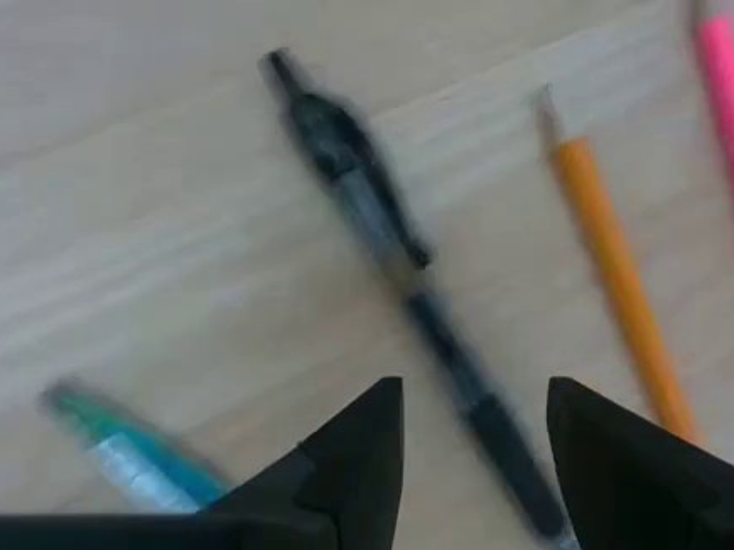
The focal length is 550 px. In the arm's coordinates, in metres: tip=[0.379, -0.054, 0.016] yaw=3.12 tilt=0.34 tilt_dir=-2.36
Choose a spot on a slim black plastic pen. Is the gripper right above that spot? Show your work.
Slim black plastic pen: at (412, 302)
Spot straight below the gripper: (457, 384)
Gap right in the image: about -0.010 m
Gap up in the image: about 0.019 m
Image right, in the arm's axes = (cos(yaw), sin(yaw)) = (cos(3.12), sin(3.12)) = (-1.000, 0.022)
Image up, in the arm's axes = (-sin(yaw), cos(yaw)) = (-0.022, -1.000)
Move = gap right * image right + gap up * image up = -0.010 * (-1.000, 0.022) + 0.019 * (-0.022, -1.000) = (0.010, -0.019) m
Target = tip + move = (0.379, -0.054) + (0.010, -0.019) = (0.389, -0.073) m
Distance to move = sqrt(0.010^2 + (-0.019)^2) = 0.021 m
Lined up (within 0.02 m)? 0.021 >= 0.02, so no
